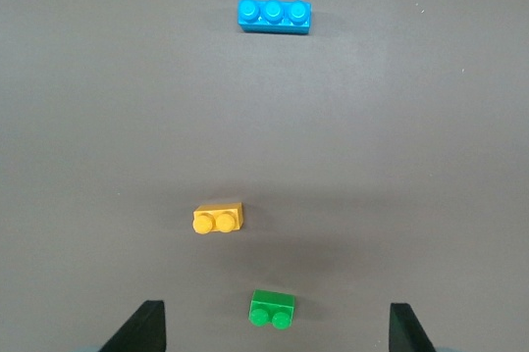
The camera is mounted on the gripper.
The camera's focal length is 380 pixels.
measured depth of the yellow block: 0.525 m
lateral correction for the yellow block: left
